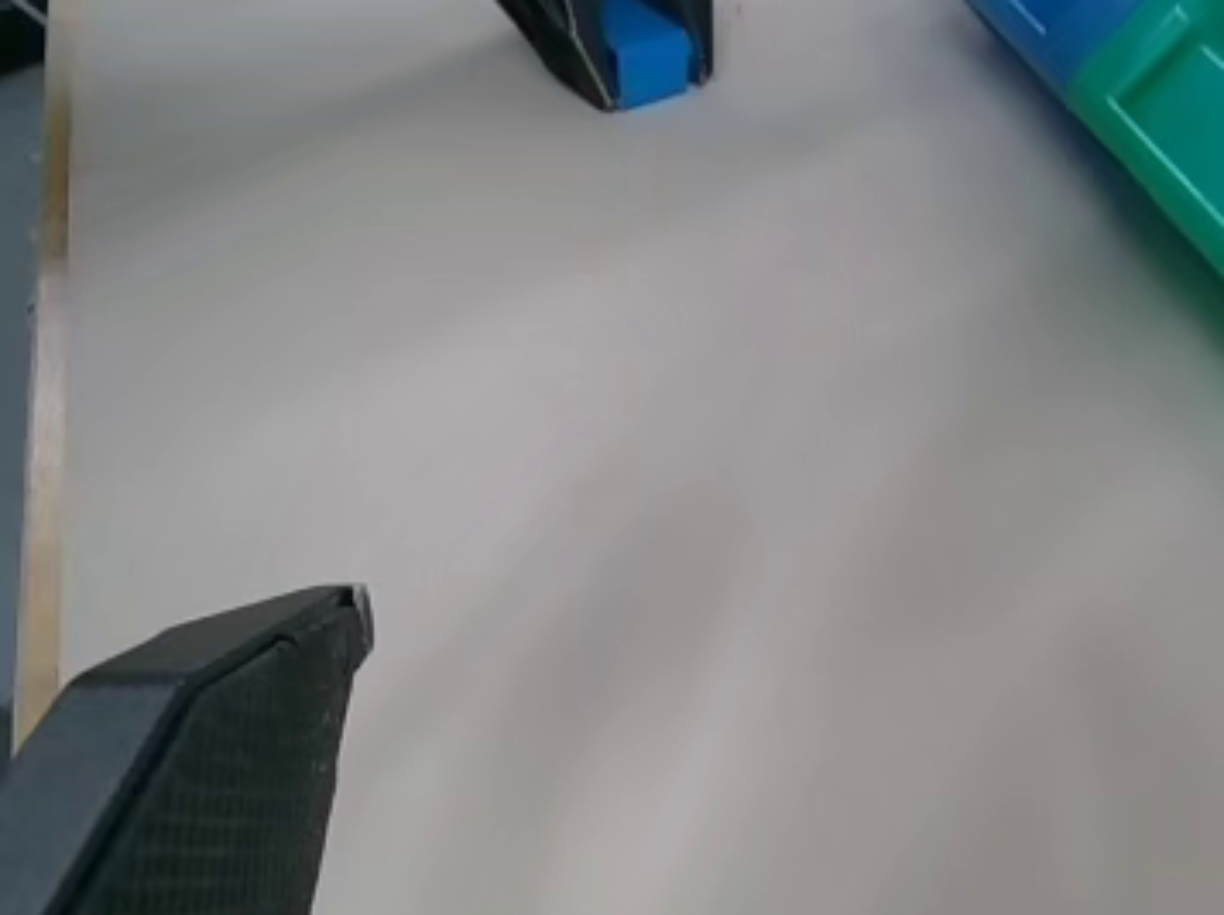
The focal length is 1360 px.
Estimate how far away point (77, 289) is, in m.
0.25
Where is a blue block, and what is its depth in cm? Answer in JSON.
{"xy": [649, 49], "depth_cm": 30.9}
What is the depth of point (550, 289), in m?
0.26
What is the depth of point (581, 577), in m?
0.21
